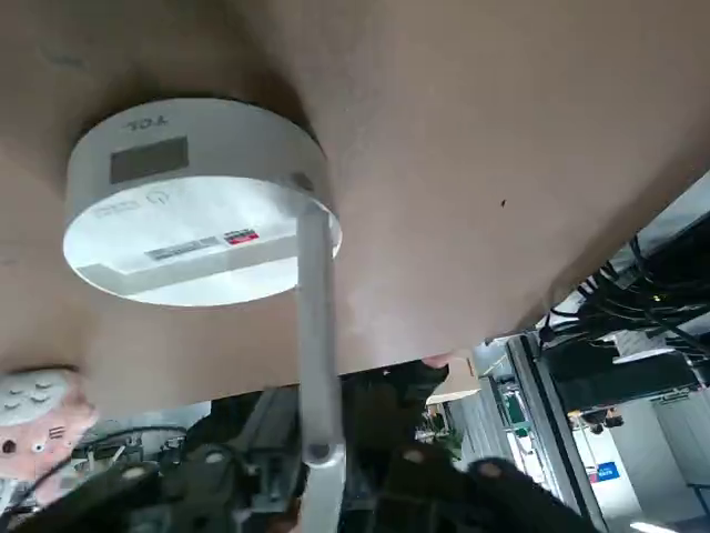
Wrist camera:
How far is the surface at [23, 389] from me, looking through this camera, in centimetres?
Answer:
36.6 centimetres
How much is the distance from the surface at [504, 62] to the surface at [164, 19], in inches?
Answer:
4.9 inches
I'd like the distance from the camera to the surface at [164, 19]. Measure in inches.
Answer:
5.1 inches
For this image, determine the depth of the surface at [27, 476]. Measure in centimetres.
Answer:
36.1 centimetres
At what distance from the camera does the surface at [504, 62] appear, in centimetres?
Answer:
17.2 centimetres
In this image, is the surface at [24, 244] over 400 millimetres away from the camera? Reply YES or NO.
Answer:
NO
